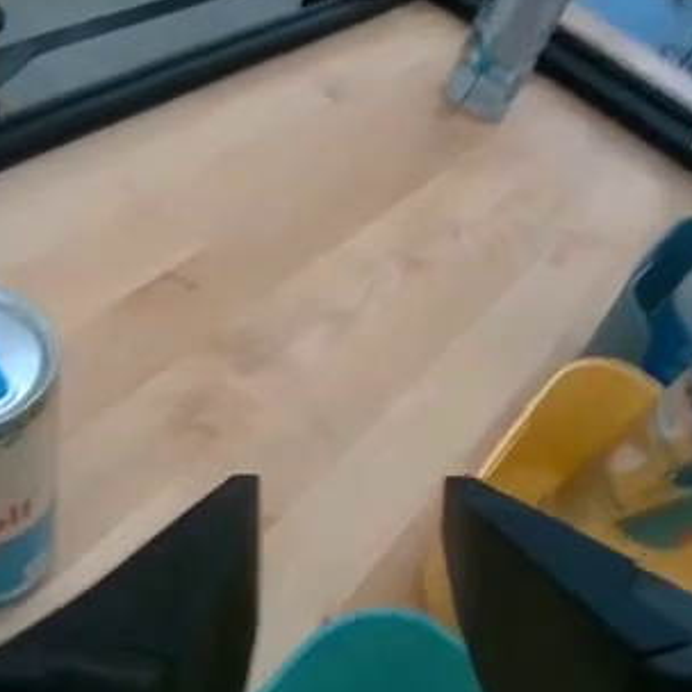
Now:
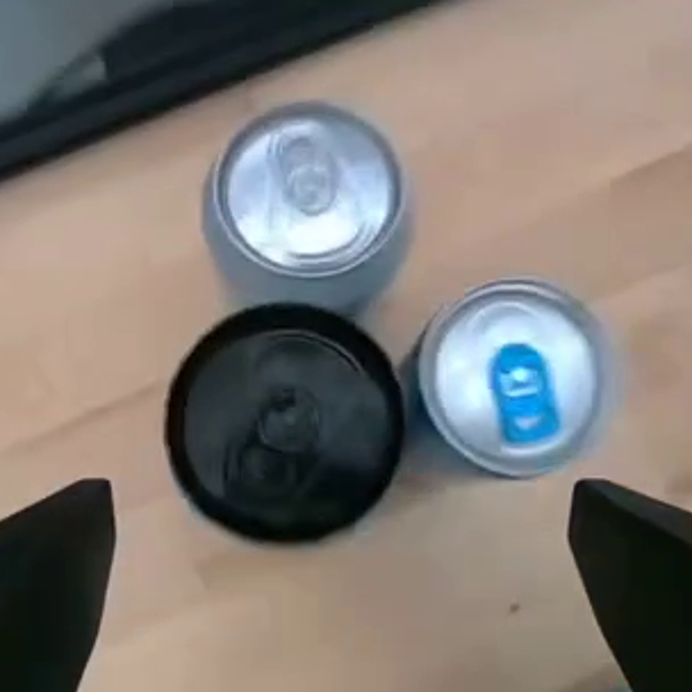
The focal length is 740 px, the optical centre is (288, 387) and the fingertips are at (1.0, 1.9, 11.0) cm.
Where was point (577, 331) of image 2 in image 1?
[23, 326]
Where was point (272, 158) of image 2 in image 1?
out of view
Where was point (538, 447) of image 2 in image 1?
out of view
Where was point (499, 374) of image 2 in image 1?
out of view
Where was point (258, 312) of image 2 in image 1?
out of view
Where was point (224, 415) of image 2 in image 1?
out of view
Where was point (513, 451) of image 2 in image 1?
out of view
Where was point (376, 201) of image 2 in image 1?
out of view
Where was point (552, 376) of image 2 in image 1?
out of view
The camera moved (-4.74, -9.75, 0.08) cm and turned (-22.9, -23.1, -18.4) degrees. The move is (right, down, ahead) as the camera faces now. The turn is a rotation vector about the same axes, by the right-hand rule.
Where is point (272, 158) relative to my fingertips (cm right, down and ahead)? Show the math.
Same point in image 1: out of view, so can't triangulate
Estimated depth ≈ 20.6 cm
Right of the camera = (x - centre x) * depth / focal length = (272 - 288) * 20.6 / 740 = -0.4 cm
Down from the camera = (y - centre y) * depth / focal length = (158 - 387) * 20.6 / 740 = -6.4 cm
Offset = (right, down, depth) - fingertips = (-0.4, -6.4, 20.6) - (1.0, 1.9, 11.0) = (-1.4, -8.3, 9.6) cm
Is that point where the fingertips would close? no
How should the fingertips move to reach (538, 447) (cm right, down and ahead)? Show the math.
Same point in image 1: out of view, so can't triangulate
Estimated depth ≈ 18.5 cm
Right of the camera = (x - centre x) * depth / focal length = (538 - 288) * 18.5 / 740 = 6.2 cm
Down from the camera = (y - centre y) * depth / focal length = (447 - 387) * 18.5 / 740 = 1.5 cm
Offset = (right, down, depth) - fingertips = (6.2, 1.5, 18.5) - (1.0, 1.9, 11.0) = (5.2, -0.4, 7.5) cm
Is that point where the fingertips would close? no
